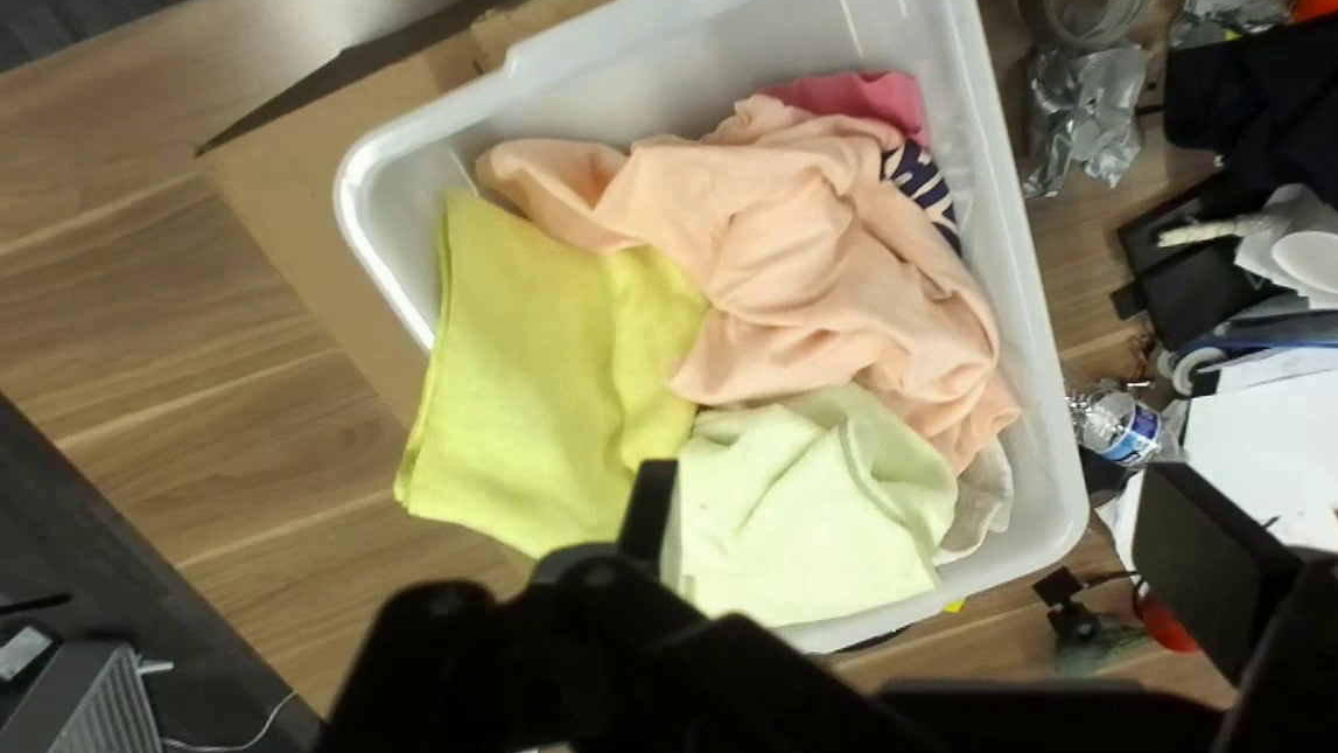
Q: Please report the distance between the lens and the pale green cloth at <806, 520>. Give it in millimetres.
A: Roughly 425 mm.
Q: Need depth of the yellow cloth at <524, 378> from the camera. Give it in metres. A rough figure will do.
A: Roughly 0.39 m.
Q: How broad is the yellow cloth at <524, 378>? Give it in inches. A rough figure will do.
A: Roughly 5 in.
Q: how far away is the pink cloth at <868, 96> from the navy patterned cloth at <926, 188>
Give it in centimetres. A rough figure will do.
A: Roughly 5 cm.
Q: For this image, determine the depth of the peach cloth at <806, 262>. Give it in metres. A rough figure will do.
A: Roughly 0.41 m.
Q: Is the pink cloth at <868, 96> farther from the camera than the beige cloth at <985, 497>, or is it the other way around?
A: The beige cloth.
